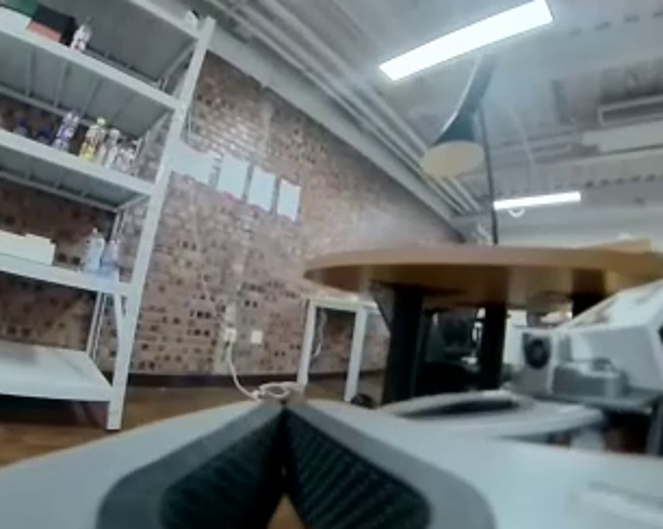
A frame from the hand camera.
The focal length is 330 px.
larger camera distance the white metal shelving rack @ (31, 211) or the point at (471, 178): The point at (471, 178).
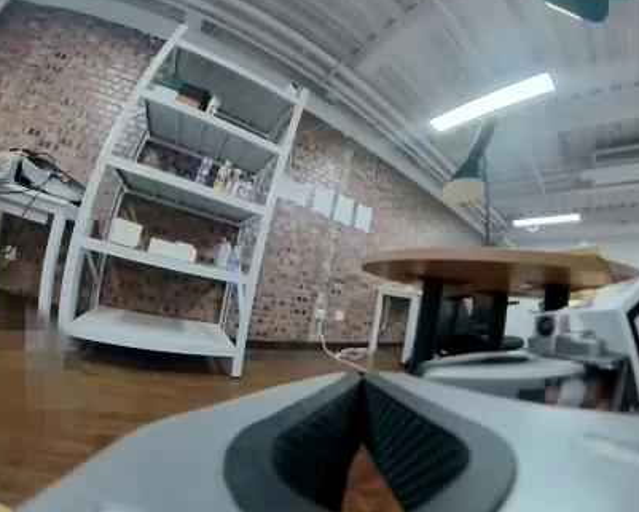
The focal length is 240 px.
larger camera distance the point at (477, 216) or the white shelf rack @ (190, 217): The point at (477, 216).
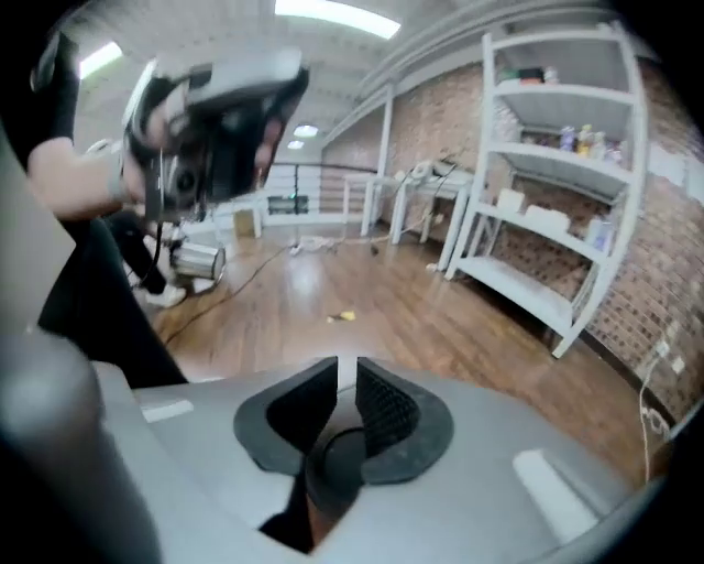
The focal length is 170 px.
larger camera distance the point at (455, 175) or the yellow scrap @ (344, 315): The point at (455, 175).
